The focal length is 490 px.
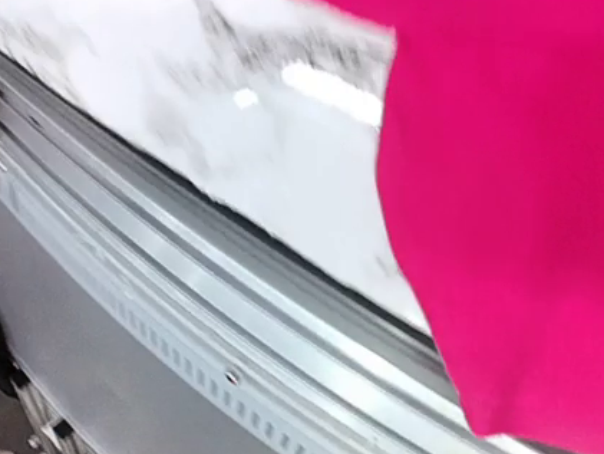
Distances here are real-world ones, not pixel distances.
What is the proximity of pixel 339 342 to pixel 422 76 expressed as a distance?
0.130m

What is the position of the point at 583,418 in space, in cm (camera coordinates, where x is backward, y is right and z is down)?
(-13.9, 9.4, 6.6)

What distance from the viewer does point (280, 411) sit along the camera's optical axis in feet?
0.872

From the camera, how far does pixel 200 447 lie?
35.8cm

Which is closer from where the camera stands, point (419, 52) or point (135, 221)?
point (419, 52)

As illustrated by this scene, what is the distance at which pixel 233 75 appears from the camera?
0.548ft

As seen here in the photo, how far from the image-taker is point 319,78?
0.482 ft

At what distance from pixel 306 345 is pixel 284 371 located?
30 mm

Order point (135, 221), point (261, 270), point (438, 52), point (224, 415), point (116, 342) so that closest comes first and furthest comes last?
1. point (438, 52)
2. point (261, 270)
3. point (135, 221)
4. point (224, 415)
5. point (116, 342)

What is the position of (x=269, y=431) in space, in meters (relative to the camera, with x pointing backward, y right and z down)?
(-0.284, -0.023, 0.125)

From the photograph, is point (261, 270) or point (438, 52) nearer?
point (438, 52)

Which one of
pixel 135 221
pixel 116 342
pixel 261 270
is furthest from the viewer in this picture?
pixel 116 342

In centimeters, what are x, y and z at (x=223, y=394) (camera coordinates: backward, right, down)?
(-29.5, -5.1, 10.5)

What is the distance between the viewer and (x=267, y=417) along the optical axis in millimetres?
276

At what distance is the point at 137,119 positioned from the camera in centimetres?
20.8

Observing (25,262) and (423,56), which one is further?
(25,262)

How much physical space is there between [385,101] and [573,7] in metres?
0.058

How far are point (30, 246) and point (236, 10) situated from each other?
34.0 cm

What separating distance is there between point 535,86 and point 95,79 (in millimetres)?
195

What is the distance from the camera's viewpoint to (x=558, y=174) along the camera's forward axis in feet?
0.372

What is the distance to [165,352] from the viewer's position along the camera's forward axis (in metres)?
0.316

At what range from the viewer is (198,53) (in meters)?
0.172

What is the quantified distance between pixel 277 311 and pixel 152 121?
0.342ft
